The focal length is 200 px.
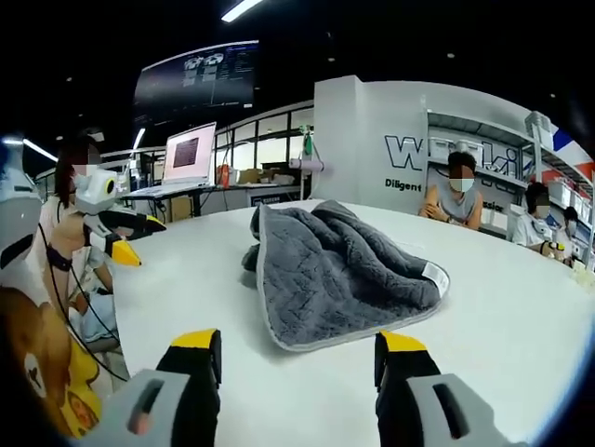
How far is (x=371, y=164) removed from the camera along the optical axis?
2.98m

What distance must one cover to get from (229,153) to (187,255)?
5.64 meters

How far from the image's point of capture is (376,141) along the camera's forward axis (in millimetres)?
2821

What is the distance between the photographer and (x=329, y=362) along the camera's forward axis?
152 mm

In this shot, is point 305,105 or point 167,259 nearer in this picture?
point 167,259

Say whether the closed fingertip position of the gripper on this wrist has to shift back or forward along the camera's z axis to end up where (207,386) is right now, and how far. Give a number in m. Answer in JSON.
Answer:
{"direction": "back", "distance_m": 0.072}

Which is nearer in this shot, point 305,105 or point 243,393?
point 243,393

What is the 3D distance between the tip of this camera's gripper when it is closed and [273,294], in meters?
0.07

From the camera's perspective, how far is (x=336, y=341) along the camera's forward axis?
0.18 meters

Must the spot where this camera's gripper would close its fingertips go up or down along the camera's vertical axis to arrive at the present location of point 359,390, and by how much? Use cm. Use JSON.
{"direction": "down", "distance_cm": 6.9}

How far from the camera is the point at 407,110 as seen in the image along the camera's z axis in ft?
7.75

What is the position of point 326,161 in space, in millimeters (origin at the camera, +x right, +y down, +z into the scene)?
(496, -1393, 3296)

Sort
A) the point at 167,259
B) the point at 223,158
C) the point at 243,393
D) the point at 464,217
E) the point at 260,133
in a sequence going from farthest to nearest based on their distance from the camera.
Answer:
1. the point at 223,158
2. the point at 260,133
3. the point at 464,217
4. the point at 167,259
5. the point at 243,393

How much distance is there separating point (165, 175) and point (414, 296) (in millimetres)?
1015

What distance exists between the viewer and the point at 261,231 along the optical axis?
234 millimetres

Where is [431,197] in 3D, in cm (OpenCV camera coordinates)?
(108.8, -34.1, 131.5)

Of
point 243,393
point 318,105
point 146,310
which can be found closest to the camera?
point 243,393

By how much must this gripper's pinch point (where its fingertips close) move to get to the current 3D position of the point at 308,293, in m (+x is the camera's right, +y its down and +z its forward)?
(-0.001, 0.004, 0.080)

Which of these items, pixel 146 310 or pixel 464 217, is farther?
pixel 464 217

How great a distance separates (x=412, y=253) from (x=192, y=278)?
0.46 metres

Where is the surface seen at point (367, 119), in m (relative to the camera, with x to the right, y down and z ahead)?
(1.182, -2.065, 2.776)

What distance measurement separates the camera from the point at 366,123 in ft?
9.21

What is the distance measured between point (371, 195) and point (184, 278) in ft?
10.73

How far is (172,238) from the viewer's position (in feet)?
1.50

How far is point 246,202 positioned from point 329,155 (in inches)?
71.52

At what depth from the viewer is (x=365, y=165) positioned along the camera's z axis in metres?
3.04

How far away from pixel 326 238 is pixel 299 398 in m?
0.20
